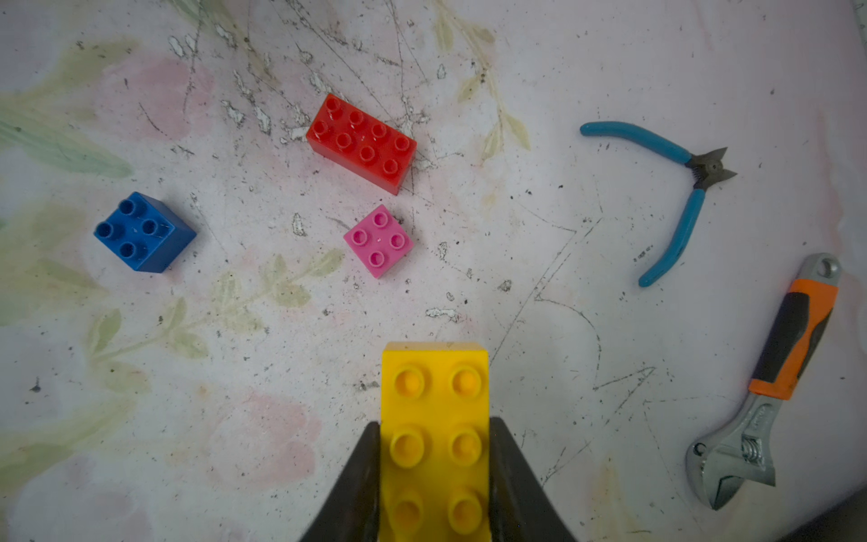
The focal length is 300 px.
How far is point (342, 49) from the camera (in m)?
0.216
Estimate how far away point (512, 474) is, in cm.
7.1
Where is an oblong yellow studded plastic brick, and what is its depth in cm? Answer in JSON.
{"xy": [465, 506], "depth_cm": 8.4}
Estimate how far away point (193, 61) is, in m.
0.204
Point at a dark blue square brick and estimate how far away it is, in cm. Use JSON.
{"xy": [142, 232], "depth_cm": 17.0}
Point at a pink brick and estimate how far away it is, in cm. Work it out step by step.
Pixel: (377, 240)
Edge pixels: (361, 220), (396, 262)
Size in the image = √((396 - 361)² + (262 - 220)²) = 55 px
Physical size ≈ 3.2 cm
Distance from the camera = focal length × physical size / size in the image = 300 × 3.2 / 55 = 17.5 cm
